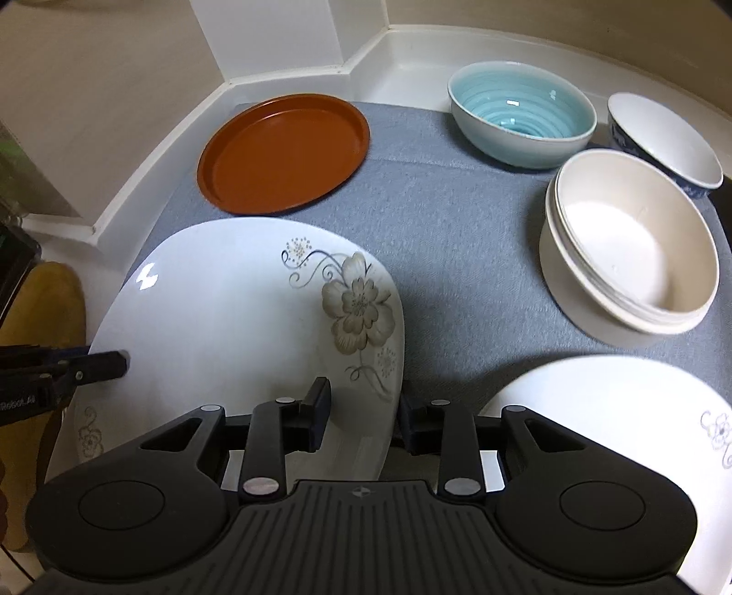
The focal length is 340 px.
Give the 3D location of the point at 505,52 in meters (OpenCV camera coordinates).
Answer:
(0.169, -0.310, 0.300)

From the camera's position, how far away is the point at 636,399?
5.10 inches

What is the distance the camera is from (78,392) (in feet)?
0.484

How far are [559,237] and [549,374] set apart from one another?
7.2 cm

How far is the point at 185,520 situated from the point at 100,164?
0.306 metres

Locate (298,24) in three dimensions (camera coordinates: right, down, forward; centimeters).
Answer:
(-6.3, -26.7, 23.3)

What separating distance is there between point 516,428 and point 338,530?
0.052 metres

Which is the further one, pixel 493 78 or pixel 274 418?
pixel 493 78

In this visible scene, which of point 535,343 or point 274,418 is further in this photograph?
point 535,343

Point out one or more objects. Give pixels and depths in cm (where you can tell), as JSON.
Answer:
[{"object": "grey-blue mat", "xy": [458, 238], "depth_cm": 21.6}, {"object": "white floral plate", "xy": [238, 330], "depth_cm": 18.5}, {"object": "light blue ribbed bowl", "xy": [522, 115], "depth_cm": 24.7}, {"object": "blue-and-white bowl", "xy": [664, 142]}, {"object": "orange-brown plate", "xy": [284, 151], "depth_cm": 27.4}, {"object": "white ledge", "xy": [151, 156], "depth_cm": 25.6}]

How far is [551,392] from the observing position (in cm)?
14.1

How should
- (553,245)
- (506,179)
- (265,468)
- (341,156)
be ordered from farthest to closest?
(341,156) → (506,179) → (553,245) → (265,468)

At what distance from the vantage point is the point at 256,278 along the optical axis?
0.184 metres

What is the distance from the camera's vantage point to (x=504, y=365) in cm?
17.5

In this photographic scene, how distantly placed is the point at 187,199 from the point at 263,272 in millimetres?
149

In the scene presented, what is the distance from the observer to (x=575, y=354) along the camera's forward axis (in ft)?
0.557

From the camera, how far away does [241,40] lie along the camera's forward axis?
9.99 inches

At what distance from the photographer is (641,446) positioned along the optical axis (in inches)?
4.88
